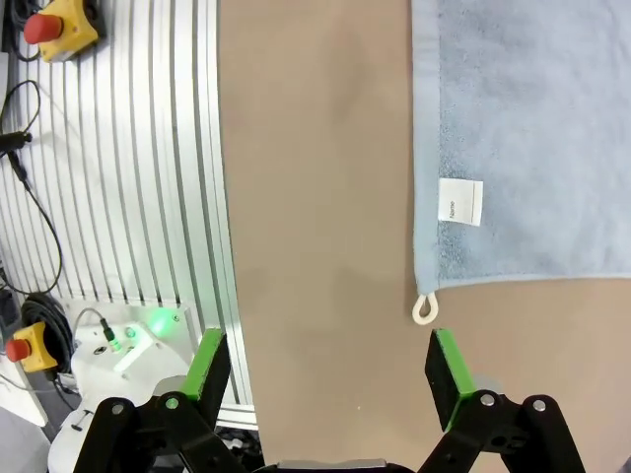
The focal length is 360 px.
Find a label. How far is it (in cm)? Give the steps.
Location: (460, 202)
Edges: (458, 223), (461, 179)
Size in pixels = √((461 - 458)² + (223 - 179)²) = 44 px
Physical size ≈ 3.1 cm
Depth = focal length · physical size / size in pixels = 360 · 3.1 / 44 = 25.4 cm
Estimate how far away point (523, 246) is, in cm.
25.1
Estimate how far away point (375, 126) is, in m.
0.234
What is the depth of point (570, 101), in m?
0.209
